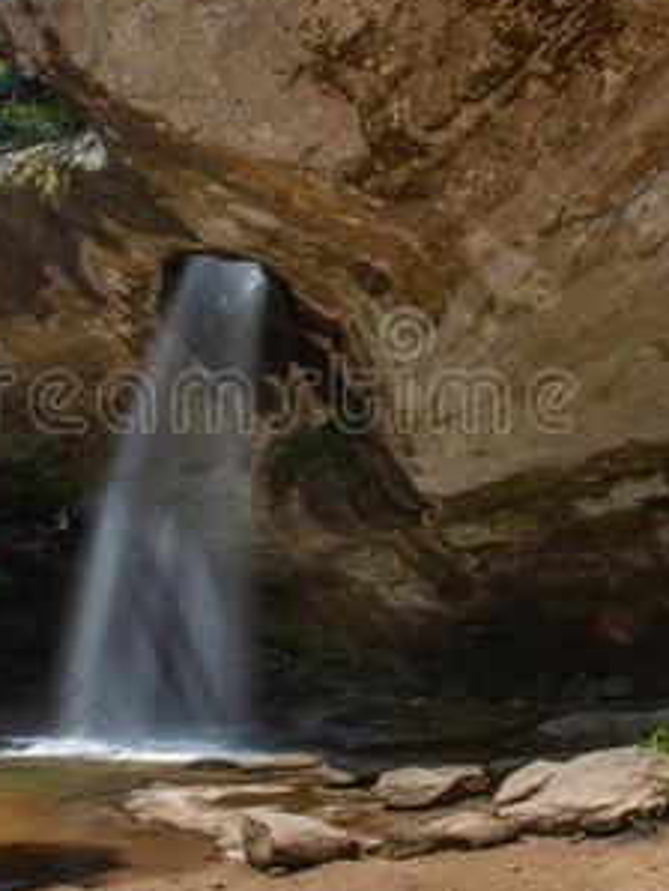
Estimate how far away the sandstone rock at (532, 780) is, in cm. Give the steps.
Edges: (493, 803), (562, 762)
True size: about 36.9 cm
Size in the image = sqrt((562 - 493)^2 + (803 - 762)^2) = 80 px
Focal length: about 1200 px
Depth = focal length * true size / size in the image = 1200 * 36.9 / 80 = 553.5 cm
